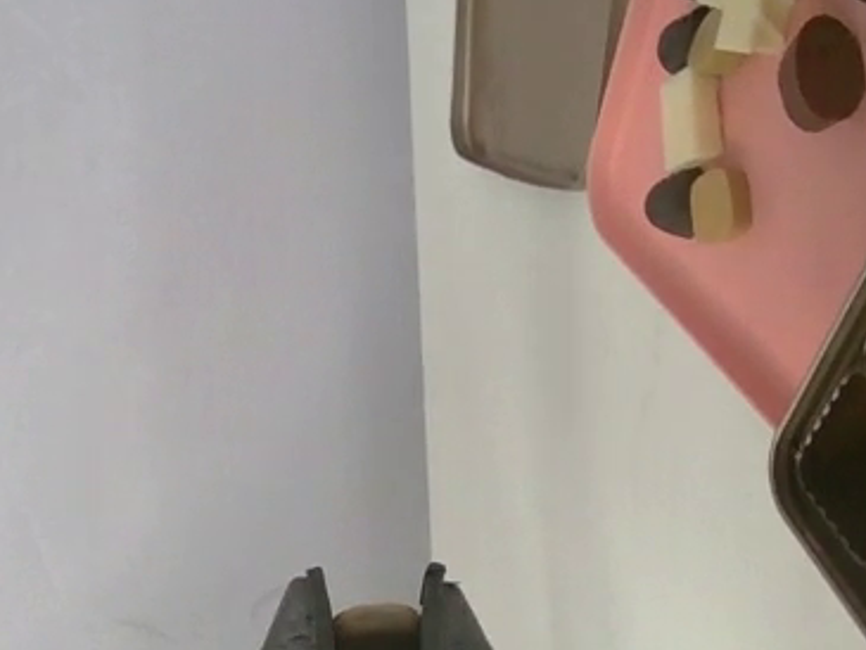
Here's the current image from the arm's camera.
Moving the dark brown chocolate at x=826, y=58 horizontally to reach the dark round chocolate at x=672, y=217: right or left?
Left.
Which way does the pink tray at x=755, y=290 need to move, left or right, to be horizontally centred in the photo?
Left.
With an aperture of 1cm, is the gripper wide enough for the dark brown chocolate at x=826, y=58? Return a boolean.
False
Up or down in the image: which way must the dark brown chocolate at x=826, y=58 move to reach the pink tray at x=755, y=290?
Down.
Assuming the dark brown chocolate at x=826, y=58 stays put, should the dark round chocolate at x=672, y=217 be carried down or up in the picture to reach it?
Up.
